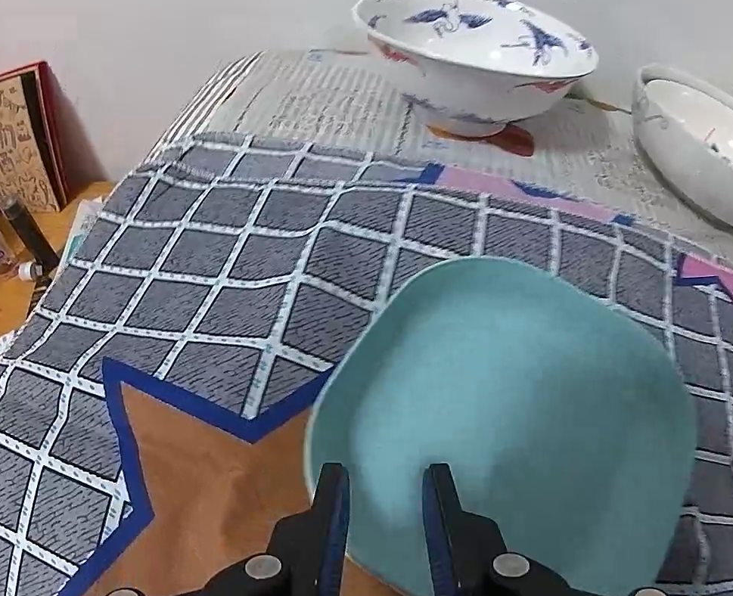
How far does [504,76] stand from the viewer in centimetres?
24.6

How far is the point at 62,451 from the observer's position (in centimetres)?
15.9

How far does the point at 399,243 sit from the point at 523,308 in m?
0.07

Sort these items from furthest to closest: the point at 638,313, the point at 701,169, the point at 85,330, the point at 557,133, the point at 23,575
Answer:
1. the point at 557,133
2. the point at 701,169
3. the point at 638,313
4. the point at 85,330
5. the point at 23,575

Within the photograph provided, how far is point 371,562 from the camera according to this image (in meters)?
0.14

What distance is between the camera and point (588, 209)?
0.27 m

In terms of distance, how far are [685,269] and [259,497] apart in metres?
0.28

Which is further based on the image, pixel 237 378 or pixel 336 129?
pixel 336 129

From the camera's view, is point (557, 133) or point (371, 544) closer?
point (371, 544)

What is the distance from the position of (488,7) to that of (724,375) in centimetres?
34.5

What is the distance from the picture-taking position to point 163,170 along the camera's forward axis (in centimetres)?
28.4

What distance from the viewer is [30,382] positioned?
0.570ft

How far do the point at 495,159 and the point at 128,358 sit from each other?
0.873 feet

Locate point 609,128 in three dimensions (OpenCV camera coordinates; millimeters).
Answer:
(219, -164, 368)

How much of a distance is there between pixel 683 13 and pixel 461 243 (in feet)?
1.17

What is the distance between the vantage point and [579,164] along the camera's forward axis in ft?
1.06

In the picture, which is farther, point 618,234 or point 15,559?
point 618,234

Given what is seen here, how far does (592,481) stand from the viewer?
16.0 cm

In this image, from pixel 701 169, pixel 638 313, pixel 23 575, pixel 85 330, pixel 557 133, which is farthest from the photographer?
pixel 557 133

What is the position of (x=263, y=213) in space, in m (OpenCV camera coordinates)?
(-0.059, -0.049, 0.261)

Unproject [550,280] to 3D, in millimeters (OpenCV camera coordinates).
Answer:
(78, -9, 189)

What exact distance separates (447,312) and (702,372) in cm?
16.2

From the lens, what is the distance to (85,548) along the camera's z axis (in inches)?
5.51
